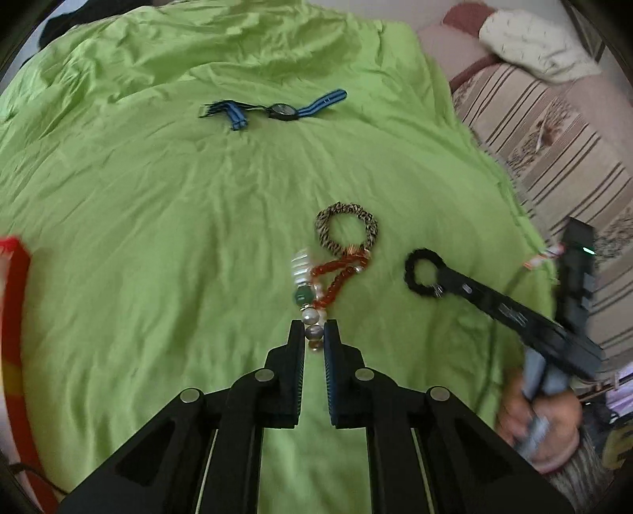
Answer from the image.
Does the wrinkled green sheet at column 158, row 198 or the striped fabric-strap watch at column 277, row 111 sit farther from the camera?
the striped fabric-strap watch
Could you work out the distance between the leopard scrunchie at column 346, row 229 and the surface at column 273, row 291 in millimetres?
94mm
Let me know the depth of the leopard scrunchie at column 346, row 229. Use millimetres.
225mm
The surface at column 273, row 291 and the surface at column 281, row 70: which of them is farther from the lens?
the surface at column 281, row 70
